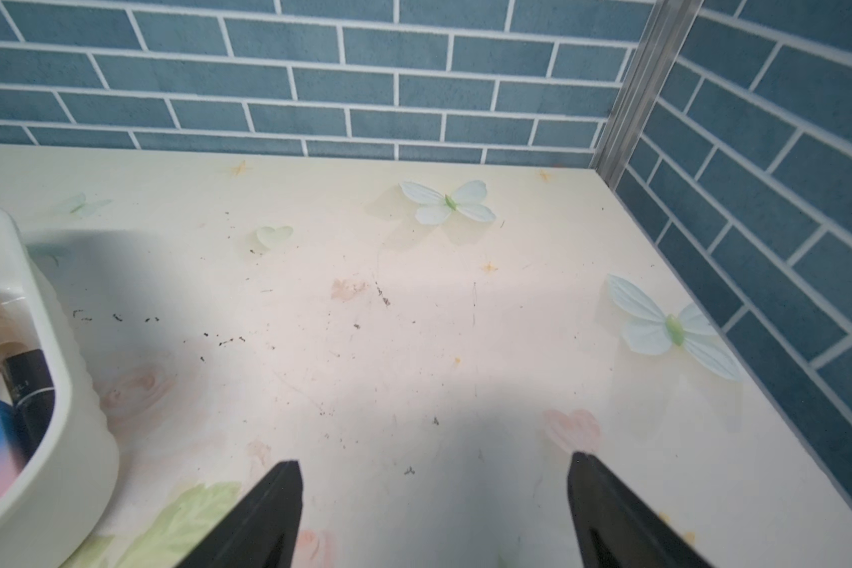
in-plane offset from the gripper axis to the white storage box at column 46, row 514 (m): 0.16 left, then 0.06 down
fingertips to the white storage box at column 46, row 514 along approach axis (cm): 2
